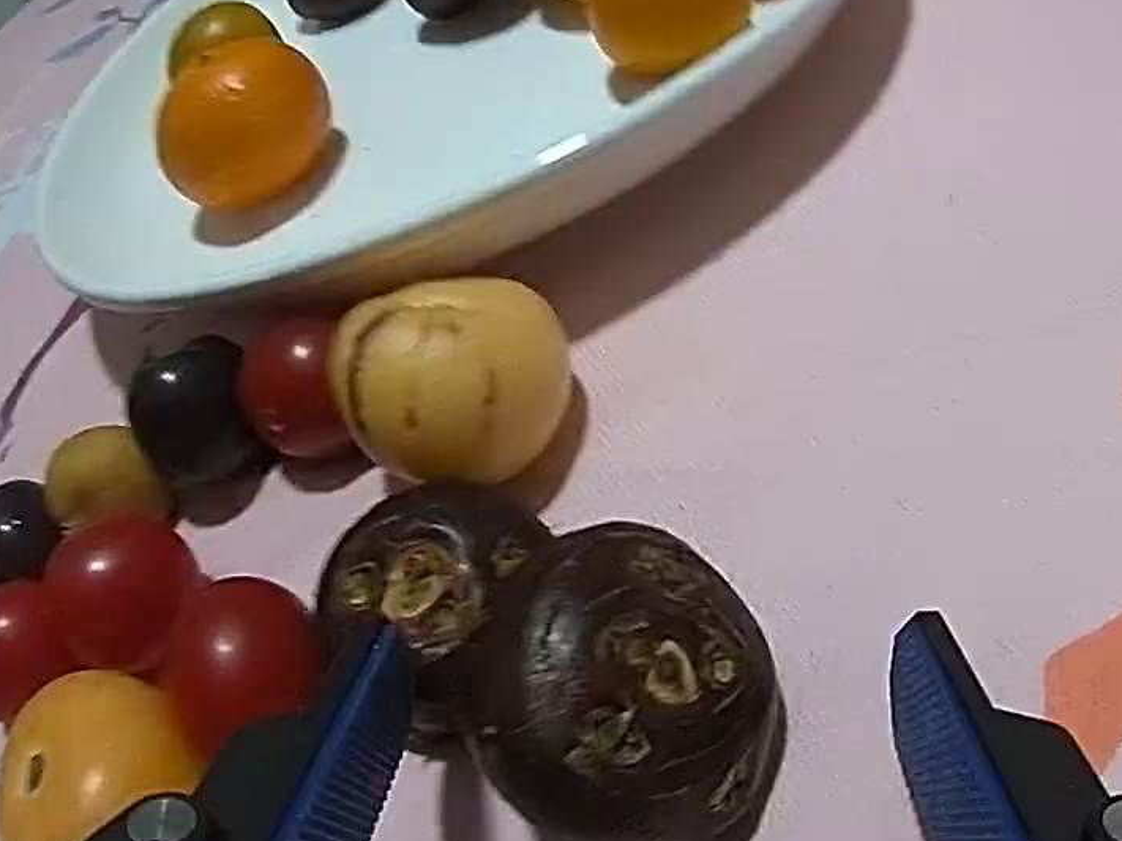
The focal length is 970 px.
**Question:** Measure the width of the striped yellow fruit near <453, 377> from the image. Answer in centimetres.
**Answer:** Best guess: 4.1 centimetres.

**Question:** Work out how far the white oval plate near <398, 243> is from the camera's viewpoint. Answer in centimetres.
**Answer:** 16.4 centimetres.

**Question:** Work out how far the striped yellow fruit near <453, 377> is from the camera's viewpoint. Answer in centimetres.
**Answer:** About 14.6 centimetres.

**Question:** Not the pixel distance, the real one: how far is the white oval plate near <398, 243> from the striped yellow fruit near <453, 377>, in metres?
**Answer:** Straight line: 0.032 metres.

